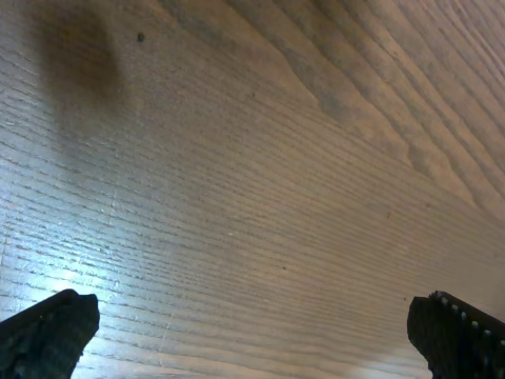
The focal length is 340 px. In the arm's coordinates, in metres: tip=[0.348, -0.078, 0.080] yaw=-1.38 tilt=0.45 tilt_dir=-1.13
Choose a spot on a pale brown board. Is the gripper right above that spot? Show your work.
Pale brown board: pixel (269, 170)
Going straight down, the gripper lands at: (176, 200)
Gap right in the image ≈ 0.052 m
Gap up in the image ≈ 0.010 m
Image right, in the arm's axes = (cos(yaw), sin(yaw)) = (cos(-1.38), sin(-1.38)) = (0.190, -0.982)
Image up, in the arm's axes = (-sin(yaw), cos(yaw)) = (0.982, 0.190)
Move = gap right · image right + gap up · image up = 0.052 · (0.190, -0.982) + 0.010 · (0.982, 0.190) = (0.020, -0.049) m
Target = tip + move = (0.348, -0.078) + (0.020, -0.049) = (0.368, -0.127) m
Distance to move = √(0.020² + (-0.049)²) = 0.053 m
Lined up (within 0.02 m)? 0.053 ≥ 0.02, so no
